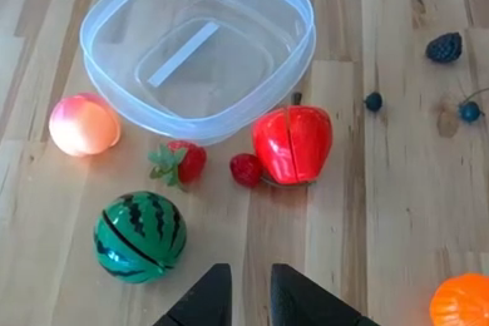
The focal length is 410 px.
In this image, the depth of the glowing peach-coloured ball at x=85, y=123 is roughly 12.2 in.
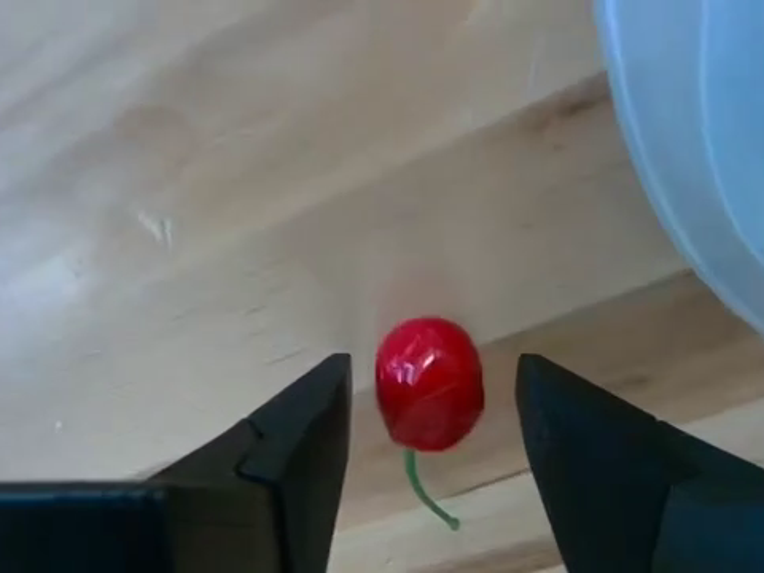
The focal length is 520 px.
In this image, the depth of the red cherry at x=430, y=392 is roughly 3.7 in.
